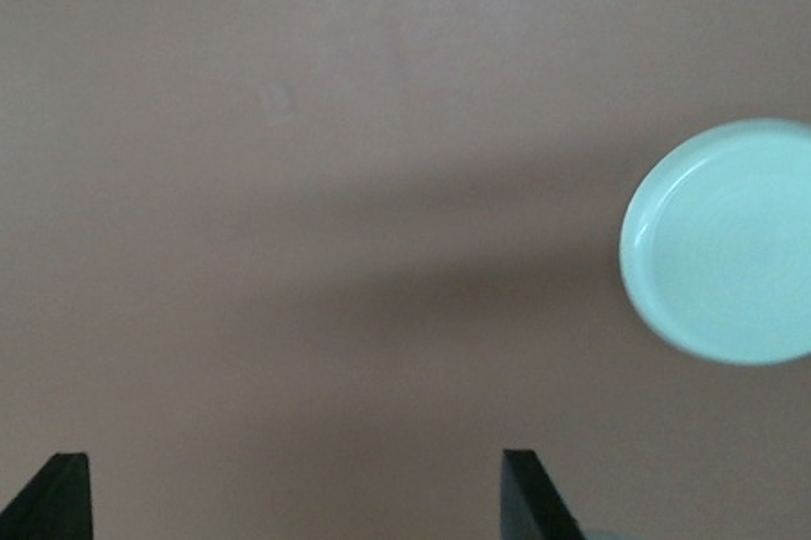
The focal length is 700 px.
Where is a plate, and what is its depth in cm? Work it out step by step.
Pixel: (758, 230)
Edge pixels: (757, 121), (757, 363)
Apparent size = 363 - 121 = 242 px
Physical size ≈ 17.6 cm
Distance from the camera = focal length · physical size / apparent size = 700 · 17.6 / 242 = 50.9 cm
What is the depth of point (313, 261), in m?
0.554
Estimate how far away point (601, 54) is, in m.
0.493
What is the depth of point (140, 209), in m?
0.570
